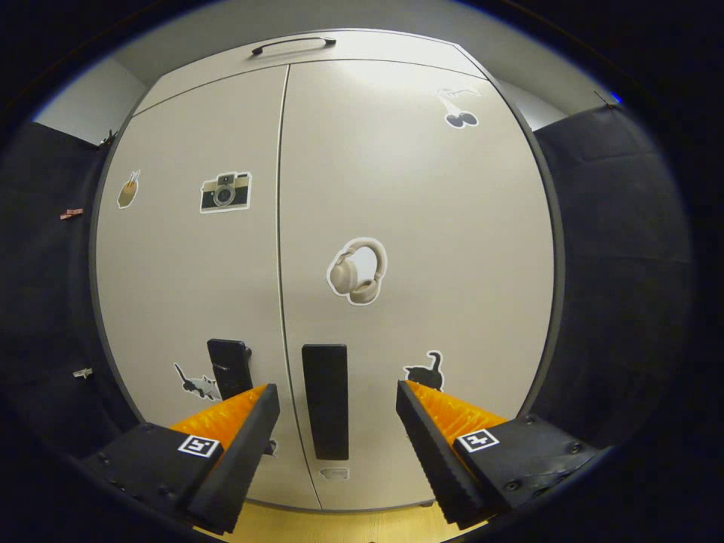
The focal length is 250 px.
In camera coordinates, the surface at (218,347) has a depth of 14.1 cm.
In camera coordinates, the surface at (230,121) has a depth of 16.1 cm.
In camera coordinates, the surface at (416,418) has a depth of 9.8 cm.
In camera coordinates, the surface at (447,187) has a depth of 17.5 cm.
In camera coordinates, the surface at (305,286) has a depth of 17.2 cm.
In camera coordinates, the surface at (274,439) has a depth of 17.6 cm.
